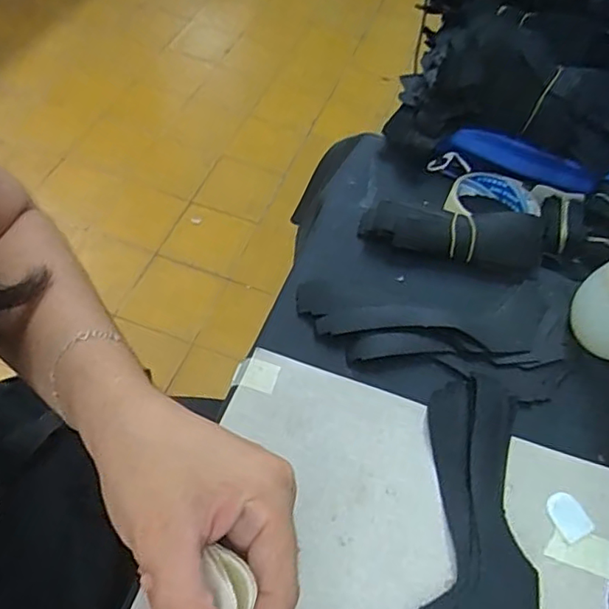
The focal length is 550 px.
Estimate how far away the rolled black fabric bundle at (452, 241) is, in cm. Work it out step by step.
Edge pixels: (360, 221), (543, 246)
True size ≈ 15.8 cm
Size in the image = sqrt((543 - 360)^2 + (246 - 221)^2) = 185 px
Depth = focal length * true size / size in the image = 550 * 15.8 / 185 = 47.0 cm
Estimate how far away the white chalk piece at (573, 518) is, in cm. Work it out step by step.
Edge pixels: (552, 494), (583, 538)
True size ≈ 3.5 cm
Size in the image = sqrt((583 - 552)^2 + (538 - 494)^2) = 54 px
Depth = focal length * true size / size in the image = 550 * 3.5 / 54 = 35.6 cm
